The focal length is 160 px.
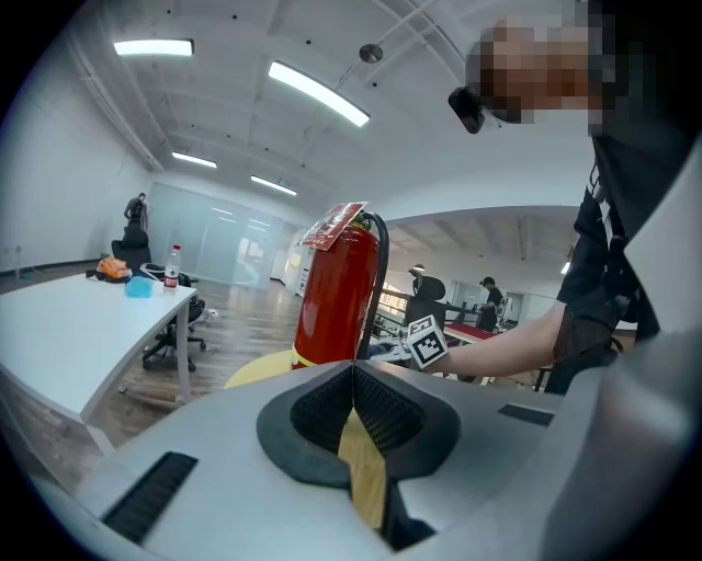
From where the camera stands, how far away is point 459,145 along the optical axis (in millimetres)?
1749

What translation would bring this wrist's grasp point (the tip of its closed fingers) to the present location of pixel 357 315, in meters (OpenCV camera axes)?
(0.001, 0.009, 0.181)

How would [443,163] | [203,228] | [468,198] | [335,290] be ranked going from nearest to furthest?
[335,290] → [468,198] → [443,163] → [203,228]

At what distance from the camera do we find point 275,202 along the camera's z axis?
4.804 m

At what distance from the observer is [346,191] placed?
4.155 metres

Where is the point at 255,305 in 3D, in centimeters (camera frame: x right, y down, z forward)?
(-207.1, 54.1, 324.5)

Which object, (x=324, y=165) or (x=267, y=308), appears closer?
(x=267, y=308)

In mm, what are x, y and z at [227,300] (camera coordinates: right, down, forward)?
(-2554, 429, 2942)

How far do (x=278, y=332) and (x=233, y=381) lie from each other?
2180 millimetres

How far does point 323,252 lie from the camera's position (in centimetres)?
28.6

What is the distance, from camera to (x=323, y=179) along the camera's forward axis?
445.7 centimetres

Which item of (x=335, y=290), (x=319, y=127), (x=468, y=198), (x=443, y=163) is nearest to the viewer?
(x=335, y=290)

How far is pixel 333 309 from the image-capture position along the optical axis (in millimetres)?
280

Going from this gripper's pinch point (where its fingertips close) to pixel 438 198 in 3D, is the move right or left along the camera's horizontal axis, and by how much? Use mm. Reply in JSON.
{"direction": "right", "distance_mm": 1184}

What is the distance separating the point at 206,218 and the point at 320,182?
11.548 ft

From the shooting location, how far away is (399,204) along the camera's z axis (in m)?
2.571

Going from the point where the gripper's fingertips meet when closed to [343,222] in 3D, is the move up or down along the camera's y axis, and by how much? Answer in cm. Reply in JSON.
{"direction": "up", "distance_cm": 15.4}

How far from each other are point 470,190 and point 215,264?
5.987m

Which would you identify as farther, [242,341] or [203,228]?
[203,228]

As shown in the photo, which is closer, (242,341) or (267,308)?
(242,341)

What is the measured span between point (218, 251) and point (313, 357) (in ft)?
17.908

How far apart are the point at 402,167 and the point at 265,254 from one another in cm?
449.1

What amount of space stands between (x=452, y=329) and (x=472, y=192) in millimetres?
1724

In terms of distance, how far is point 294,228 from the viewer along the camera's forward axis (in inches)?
229.55

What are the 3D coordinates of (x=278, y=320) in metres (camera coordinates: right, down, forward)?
(-1.317, 0.727, 2.782)

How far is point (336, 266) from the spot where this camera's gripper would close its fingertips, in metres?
0.187

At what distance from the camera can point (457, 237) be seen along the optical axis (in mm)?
5015
